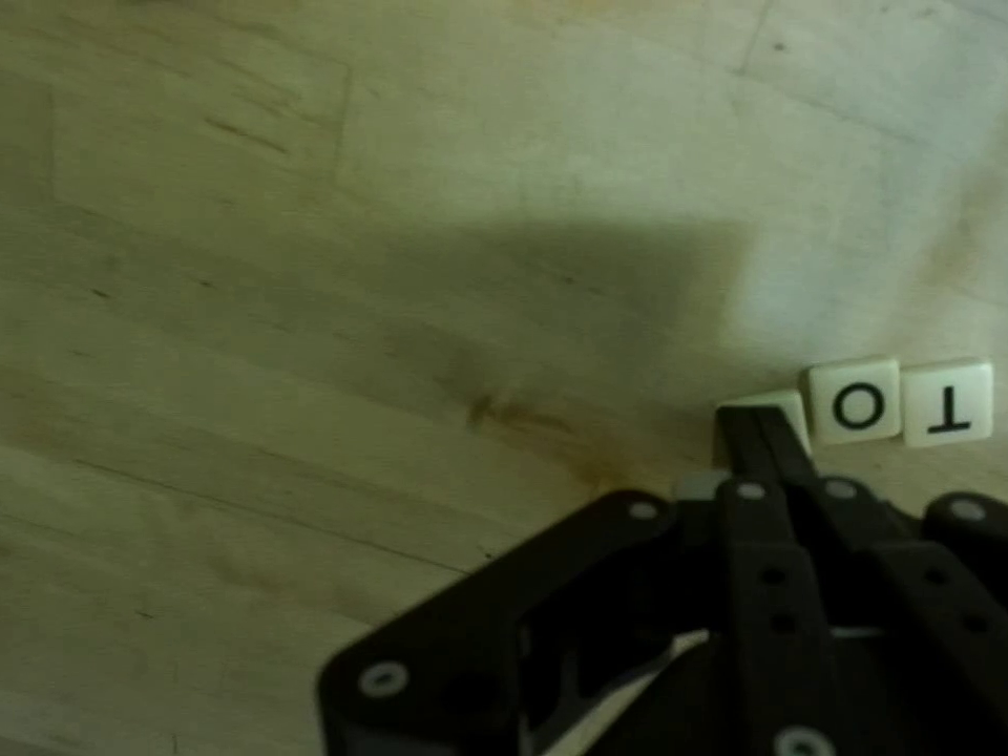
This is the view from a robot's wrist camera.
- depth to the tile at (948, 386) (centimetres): 17
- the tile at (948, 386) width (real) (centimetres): 2
